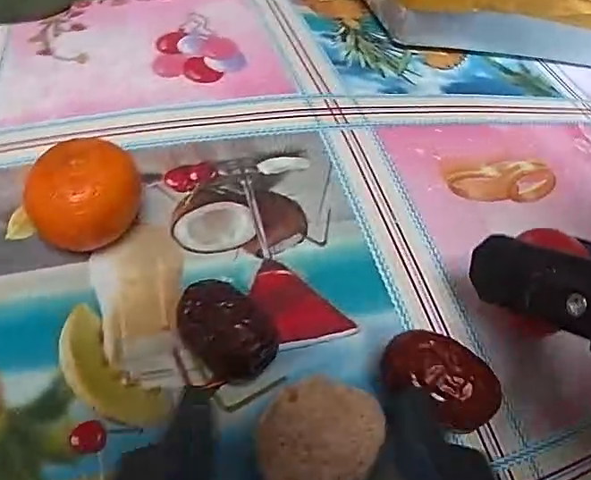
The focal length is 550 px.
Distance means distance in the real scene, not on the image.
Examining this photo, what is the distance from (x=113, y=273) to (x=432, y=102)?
0.496 feet

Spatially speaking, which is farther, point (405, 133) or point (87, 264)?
point (405, 133)

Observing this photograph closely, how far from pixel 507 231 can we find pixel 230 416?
0.12 m

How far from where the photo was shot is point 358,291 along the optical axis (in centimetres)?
15.8

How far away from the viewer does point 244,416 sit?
0.423 feet

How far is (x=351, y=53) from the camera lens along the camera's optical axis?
245 mm

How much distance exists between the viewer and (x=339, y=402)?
4.37 inches

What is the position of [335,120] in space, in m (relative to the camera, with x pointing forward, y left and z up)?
(0.206, -0.015, 0.046)

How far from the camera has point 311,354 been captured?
0.467 ft

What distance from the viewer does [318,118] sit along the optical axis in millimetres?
206

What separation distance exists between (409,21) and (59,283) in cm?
19.3

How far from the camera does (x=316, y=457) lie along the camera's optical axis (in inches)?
4.10

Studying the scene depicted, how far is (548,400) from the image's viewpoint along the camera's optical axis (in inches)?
5.57

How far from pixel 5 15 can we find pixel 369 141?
19.1 centimetres

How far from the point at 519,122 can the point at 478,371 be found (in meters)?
0.14

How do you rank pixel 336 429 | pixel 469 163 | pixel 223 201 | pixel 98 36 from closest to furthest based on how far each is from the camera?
pixel 336 429 → pixel 223 201 → pixel 469 163 → pixel 98 36

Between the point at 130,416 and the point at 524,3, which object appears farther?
the point at 524,3

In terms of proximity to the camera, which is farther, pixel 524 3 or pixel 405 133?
pixel 524 3

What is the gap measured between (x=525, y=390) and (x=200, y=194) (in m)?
0.12

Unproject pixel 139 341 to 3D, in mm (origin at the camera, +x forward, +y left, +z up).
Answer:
(137, 41, -26)

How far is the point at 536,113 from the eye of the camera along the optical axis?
23.8 centimetres

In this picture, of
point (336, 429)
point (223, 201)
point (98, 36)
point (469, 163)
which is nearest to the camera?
point (336, 429)

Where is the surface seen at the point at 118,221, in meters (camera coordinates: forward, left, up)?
(0.146, 0.049, 0.005)
